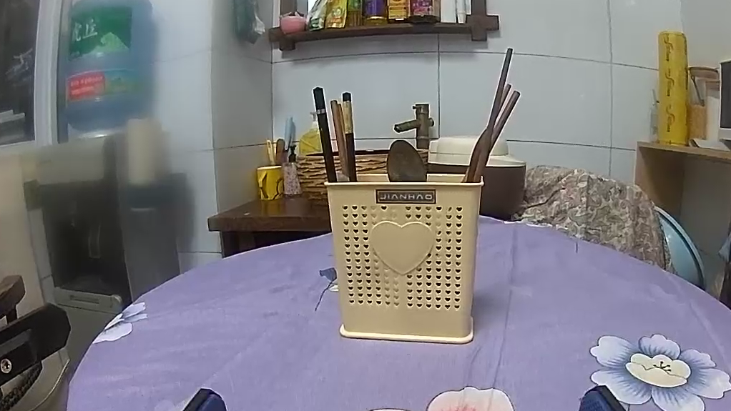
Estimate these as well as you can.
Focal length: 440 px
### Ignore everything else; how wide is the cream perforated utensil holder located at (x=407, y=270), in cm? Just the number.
13.0

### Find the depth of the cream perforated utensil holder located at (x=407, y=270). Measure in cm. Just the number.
40.4

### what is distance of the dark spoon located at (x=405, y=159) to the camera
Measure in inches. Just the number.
16.1

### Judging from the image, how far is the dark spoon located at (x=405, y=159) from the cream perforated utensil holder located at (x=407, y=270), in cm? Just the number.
10.5

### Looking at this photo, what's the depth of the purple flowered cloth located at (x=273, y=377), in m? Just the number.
0.361

